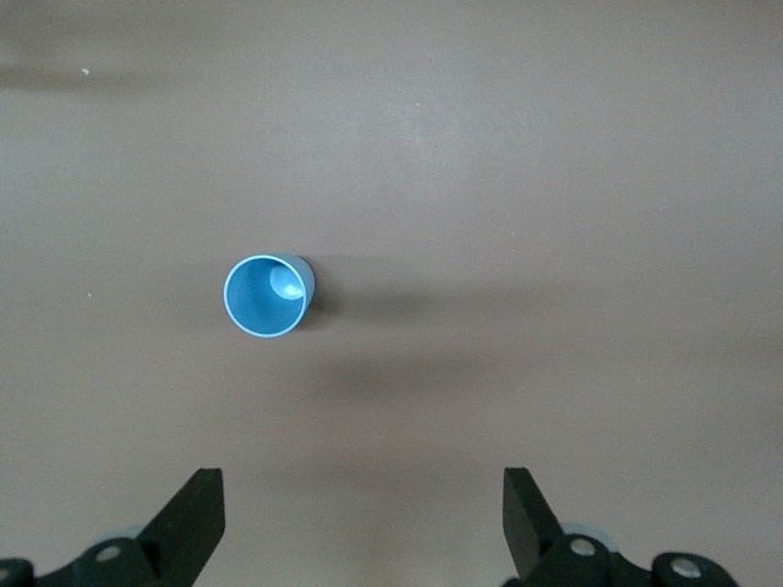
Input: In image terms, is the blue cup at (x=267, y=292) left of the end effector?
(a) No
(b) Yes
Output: (b) Yes
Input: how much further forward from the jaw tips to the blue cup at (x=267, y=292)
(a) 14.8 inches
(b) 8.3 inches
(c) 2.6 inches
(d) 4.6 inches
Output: (a) 14.8 inches
